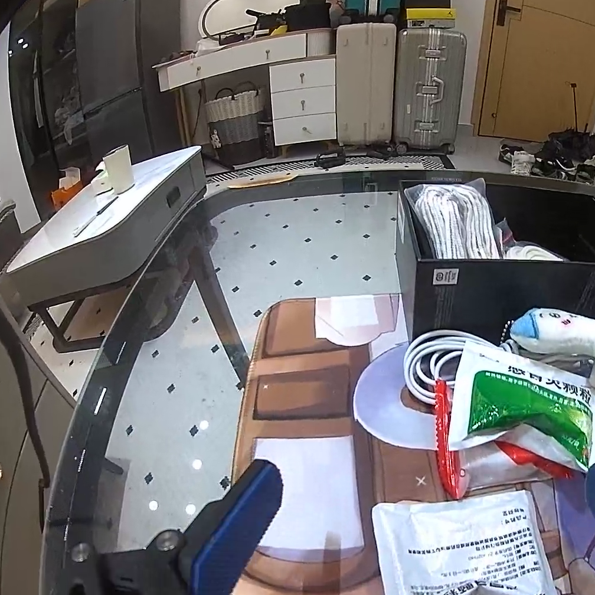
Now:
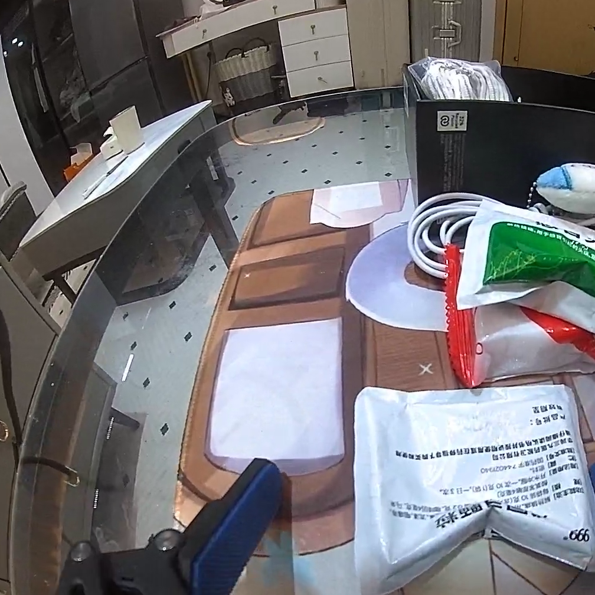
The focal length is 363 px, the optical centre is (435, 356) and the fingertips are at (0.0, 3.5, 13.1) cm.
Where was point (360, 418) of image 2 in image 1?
[379, 527]
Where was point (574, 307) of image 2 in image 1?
[533, 440]
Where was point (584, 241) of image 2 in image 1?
[545, 383]
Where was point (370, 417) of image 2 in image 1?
[387, 527]
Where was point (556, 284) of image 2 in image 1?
[520, 426]
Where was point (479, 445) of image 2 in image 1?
[466, 541]
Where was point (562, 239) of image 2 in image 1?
[528, 386]
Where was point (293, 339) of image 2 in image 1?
[315, 452]
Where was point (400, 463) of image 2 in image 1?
[412, 558]
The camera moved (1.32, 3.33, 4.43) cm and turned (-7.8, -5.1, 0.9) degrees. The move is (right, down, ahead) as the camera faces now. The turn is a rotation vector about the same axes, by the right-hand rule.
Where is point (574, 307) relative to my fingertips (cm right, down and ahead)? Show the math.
In image 1: (533, 440)
Lens distortion: too large to triangulate
Depth by eye ≈ 11.6 cm
Right of the camera ≈ 4.7 cm
Down from the camera ≈ -1.7 cm
From the fingertips = (right, down, depth) - fingertips = (4.7, -1.7, 11.6) - (0.0, 3.5, 13.1) = (4.7, -5.2, -1.5) cm
Would the fingertips close on that exact spot? no
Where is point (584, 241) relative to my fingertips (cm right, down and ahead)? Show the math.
In image 1: (545, 383)
Lens distortion: too large to triangulate
Depth by eye ≈ 12.7 cm
Right of the camera ≈ 5.8 cm
Down from the camera ≈ -4.5 cm
From the fingertips = (right, down, depth) - fingertips = (5.8, -4.5, 12.7) - (0.0, 3.5, 13.1) = (5.8, -8.0, -0.4) cm
Would the fingertips close on that exact spot? no
